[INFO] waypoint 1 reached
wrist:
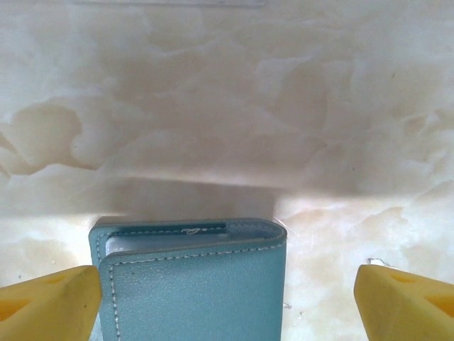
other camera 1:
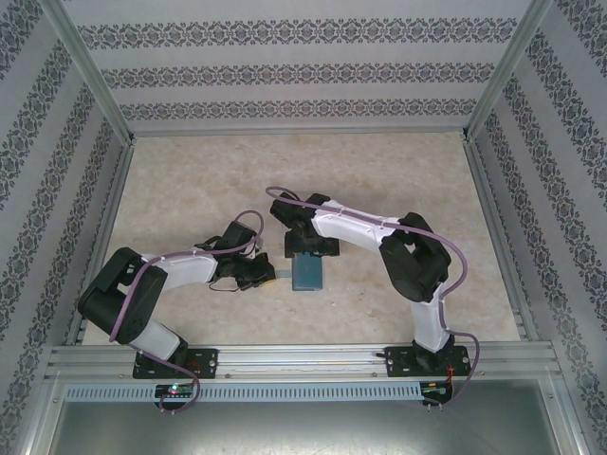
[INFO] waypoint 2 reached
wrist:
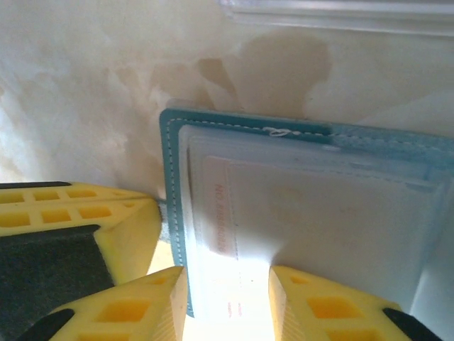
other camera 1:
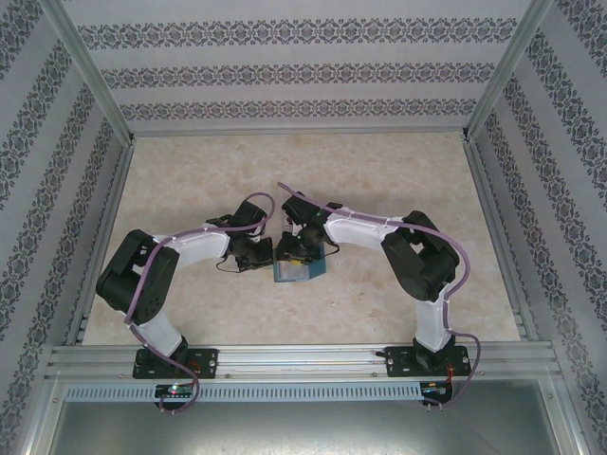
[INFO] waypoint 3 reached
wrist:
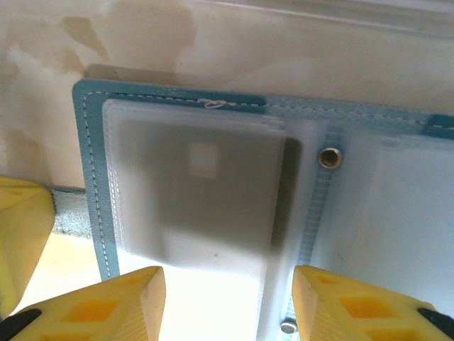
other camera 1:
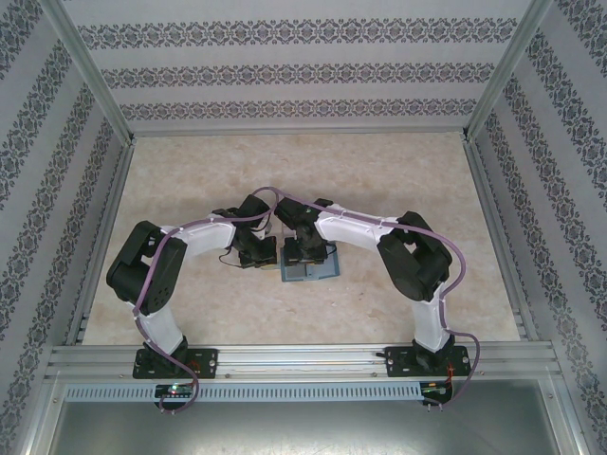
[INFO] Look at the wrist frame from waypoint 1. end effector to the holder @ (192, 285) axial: 0.8 cm
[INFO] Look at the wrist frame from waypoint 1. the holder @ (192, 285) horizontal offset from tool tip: 1.4 cm to the left
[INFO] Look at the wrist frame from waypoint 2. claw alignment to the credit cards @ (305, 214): 2.3 cm to the right / 2.5 cm up
